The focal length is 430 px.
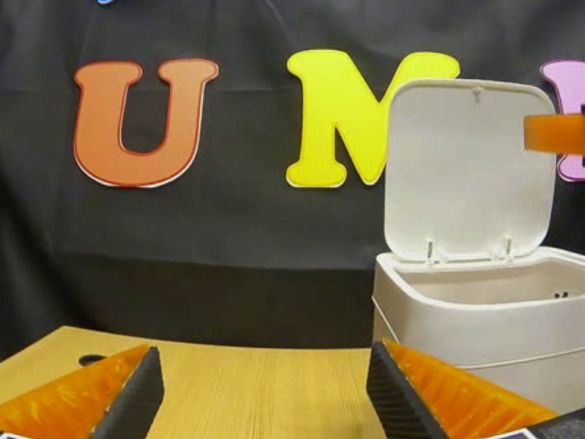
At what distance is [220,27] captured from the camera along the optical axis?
749 millimetres

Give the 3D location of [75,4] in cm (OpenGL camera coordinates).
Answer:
(-48.1, 52.9, -72.8)

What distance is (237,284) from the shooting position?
739mm

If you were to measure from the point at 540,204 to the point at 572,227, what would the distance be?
494mm

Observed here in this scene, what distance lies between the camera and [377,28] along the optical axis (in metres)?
0.737

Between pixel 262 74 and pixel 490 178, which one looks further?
pixel 262 74

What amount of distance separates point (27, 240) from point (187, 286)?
1.135 feet

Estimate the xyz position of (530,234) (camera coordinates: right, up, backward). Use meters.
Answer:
(0.245, -0.023, -0.387)

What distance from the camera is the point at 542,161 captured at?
1.217 feet

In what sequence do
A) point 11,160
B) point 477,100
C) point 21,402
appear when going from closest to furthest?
point 21,402 → point 477,100 → point 11,160

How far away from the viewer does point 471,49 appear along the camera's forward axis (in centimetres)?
73.4

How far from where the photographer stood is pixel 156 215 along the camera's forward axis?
73.6cm

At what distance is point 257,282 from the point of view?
0.739m

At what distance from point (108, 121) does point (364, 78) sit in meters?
0.502

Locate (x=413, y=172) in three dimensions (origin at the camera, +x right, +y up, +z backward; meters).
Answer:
(0.113, 0.048, -0.381)

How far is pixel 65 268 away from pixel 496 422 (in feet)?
2.659

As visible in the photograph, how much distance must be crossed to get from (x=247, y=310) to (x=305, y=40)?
58.8 centimetres

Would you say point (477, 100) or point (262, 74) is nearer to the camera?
point (477, 100)

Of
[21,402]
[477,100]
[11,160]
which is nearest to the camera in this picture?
[21,402]

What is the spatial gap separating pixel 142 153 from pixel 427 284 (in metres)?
0.582

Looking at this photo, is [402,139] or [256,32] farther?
[256,32]

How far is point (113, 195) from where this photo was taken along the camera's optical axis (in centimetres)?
73.4

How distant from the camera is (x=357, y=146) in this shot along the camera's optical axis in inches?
29.32
